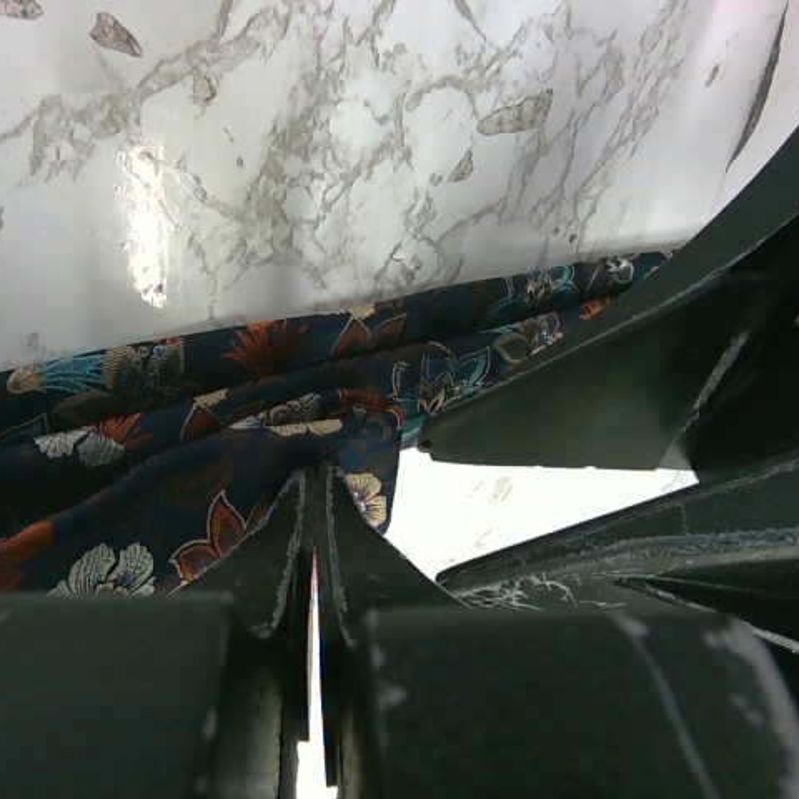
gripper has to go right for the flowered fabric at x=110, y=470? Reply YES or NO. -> NO.
